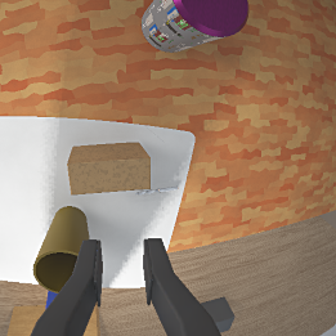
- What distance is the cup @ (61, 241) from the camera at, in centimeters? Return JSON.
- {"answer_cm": 21.1}
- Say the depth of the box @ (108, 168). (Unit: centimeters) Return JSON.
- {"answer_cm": 22.3}
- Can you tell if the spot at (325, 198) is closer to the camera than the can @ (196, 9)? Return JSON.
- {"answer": false}
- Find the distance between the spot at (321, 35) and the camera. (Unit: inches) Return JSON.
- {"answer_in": 12.5}
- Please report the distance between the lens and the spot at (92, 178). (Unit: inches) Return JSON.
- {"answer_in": 8.7}
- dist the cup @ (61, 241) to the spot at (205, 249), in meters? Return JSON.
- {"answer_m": 1.339}
